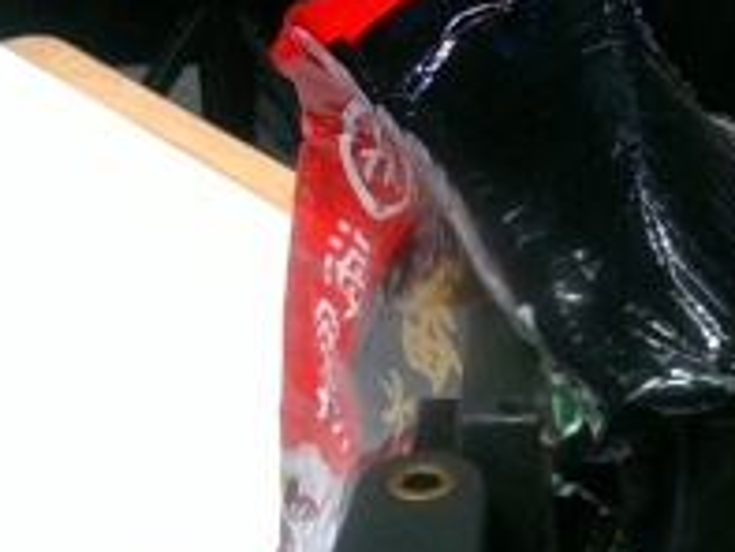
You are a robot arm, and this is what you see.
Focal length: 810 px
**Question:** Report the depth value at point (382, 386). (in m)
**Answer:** Point (382, 386) sits about 0.138 metres away.

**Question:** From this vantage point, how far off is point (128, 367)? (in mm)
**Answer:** Point (128, 367) sits about 425 millimetres away.

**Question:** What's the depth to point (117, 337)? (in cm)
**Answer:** Its depth is about 44.2 centimetres.

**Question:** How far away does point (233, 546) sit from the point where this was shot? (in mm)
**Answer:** It's about 344 millimetres away.

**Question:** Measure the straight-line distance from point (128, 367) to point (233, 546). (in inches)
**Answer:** Looks like 4.8 inches.

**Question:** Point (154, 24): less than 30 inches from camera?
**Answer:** nope

